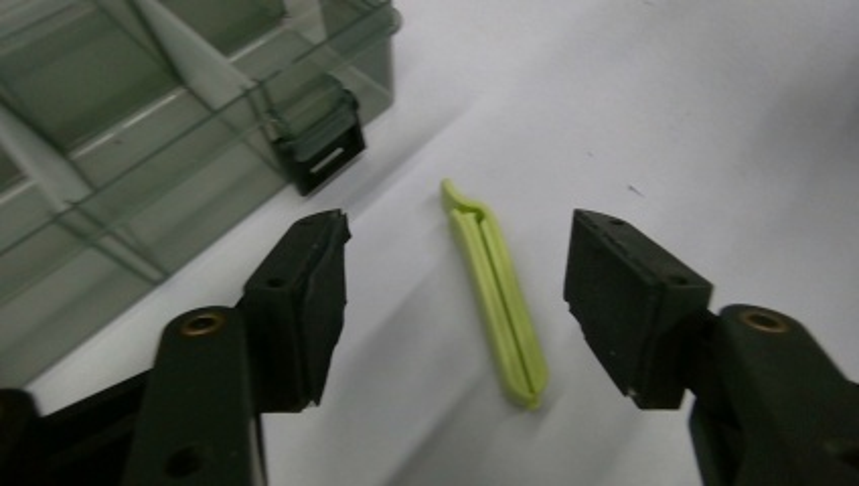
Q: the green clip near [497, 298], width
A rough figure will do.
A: Somewhere near 0.01 m.
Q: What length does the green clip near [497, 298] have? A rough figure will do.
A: Estimated 0.06 m.
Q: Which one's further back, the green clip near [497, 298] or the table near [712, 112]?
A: The table is further away.
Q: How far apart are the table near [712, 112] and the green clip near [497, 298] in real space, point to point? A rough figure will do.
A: Best guess: 0.12 m.
